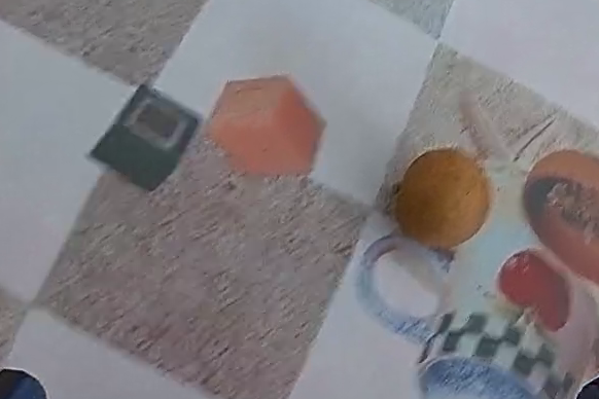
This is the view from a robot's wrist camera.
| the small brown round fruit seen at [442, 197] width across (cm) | 2.4 |
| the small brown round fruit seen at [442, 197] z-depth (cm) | 15.3 |
